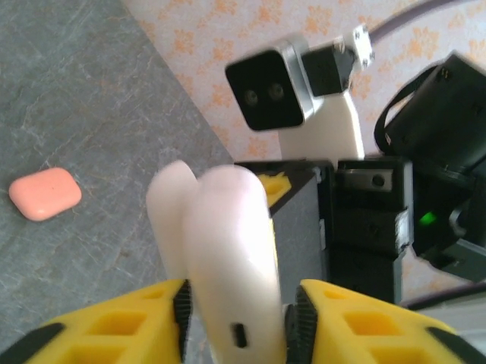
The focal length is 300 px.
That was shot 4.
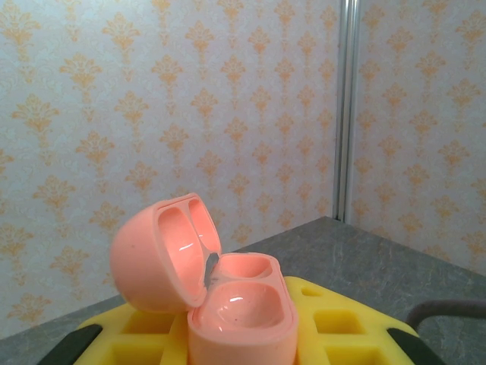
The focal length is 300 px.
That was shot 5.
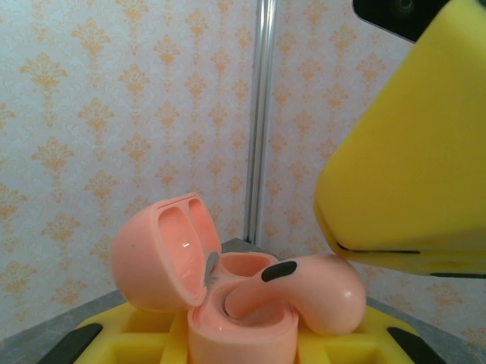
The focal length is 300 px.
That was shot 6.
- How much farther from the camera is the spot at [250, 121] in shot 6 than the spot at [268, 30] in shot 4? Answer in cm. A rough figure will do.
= 21
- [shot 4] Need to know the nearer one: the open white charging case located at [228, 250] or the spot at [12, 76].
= open white charging case located at [228, 250]
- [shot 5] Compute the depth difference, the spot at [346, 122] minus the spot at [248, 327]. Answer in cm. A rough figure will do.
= 74
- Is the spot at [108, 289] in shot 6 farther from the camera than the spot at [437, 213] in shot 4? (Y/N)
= Y.
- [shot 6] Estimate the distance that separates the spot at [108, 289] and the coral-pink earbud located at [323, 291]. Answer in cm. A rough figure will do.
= 63
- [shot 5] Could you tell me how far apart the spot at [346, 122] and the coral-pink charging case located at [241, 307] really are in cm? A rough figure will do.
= 82
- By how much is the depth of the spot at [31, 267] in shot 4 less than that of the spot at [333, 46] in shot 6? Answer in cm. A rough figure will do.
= 39
